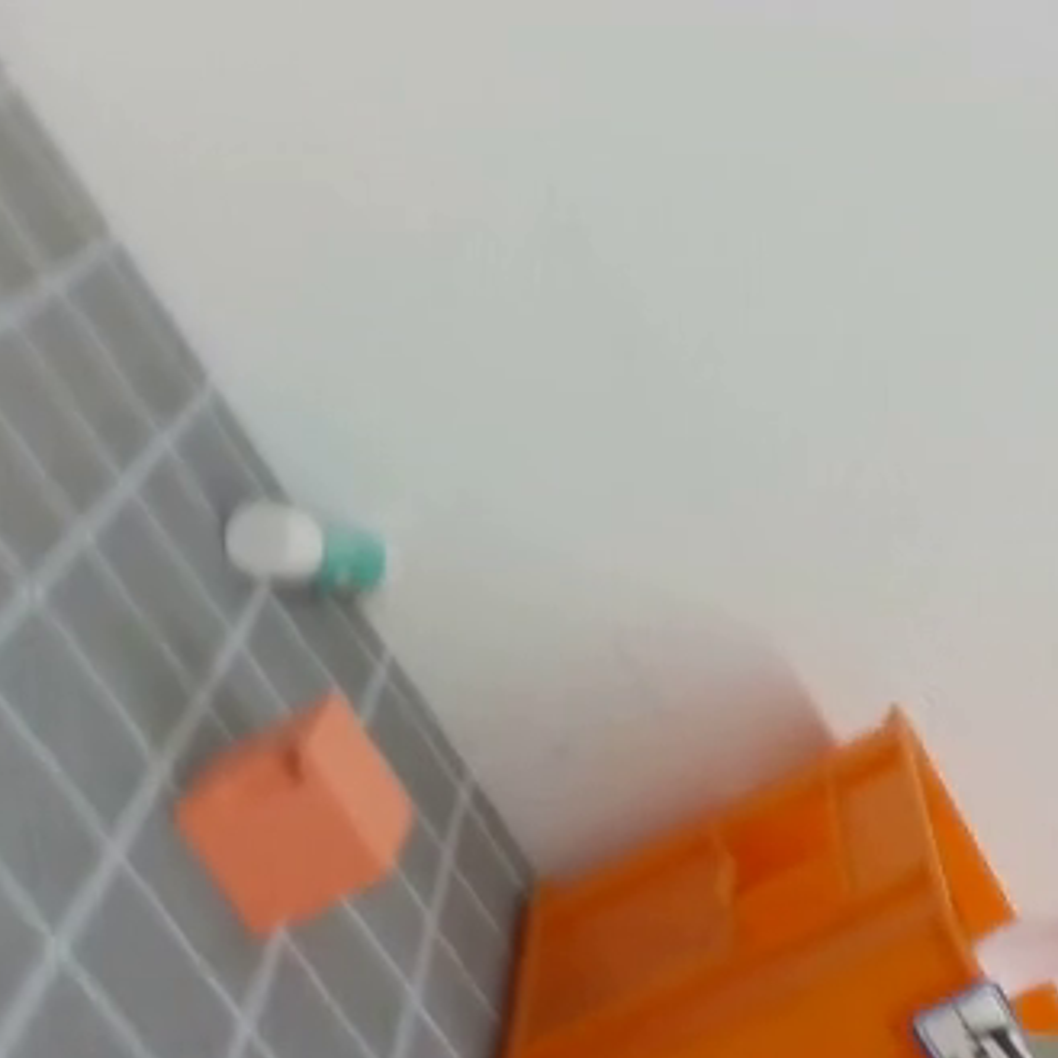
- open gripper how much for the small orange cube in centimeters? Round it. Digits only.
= 5
